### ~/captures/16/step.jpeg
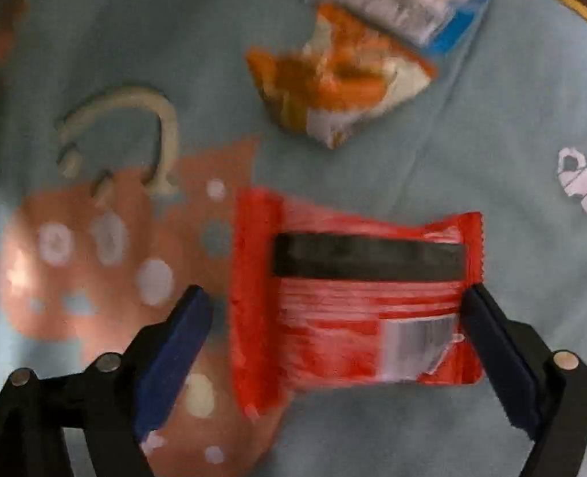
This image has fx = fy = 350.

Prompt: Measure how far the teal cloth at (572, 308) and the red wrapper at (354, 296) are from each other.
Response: 9.7 cm

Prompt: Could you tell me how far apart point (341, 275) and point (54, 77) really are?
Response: 18.2 cm

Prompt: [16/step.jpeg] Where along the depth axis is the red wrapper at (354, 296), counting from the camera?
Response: 9.1 cm

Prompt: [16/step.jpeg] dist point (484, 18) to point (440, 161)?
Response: 8.7 cm

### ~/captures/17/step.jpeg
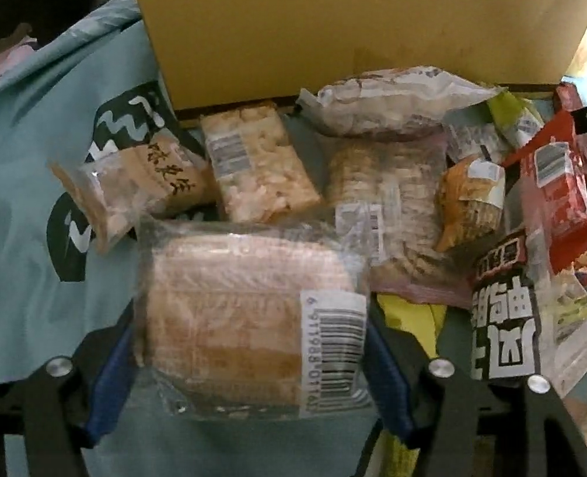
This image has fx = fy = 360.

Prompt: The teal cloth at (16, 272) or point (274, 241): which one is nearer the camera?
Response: point (274, 241)

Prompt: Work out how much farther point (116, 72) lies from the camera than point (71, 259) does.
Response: 4.5 cm

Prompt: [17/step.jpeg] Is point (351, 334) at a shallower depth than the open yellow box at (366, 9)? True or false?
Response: true

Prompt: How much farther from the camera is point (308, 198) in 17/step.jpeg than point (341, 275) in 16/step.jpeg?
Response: 7.9 cm

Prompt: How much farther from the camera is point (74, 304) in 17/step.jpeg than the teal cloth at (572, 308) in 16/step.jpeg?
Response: 5.6 cm

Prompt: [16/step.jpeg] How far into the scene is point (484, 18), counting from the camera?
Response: 13.0 cm

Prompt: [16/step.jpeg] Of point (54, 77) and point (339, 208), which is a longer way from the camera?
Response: point (54, 77)

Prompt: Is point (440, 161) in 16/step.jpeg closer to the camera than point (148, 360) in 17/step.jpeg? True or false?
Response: false

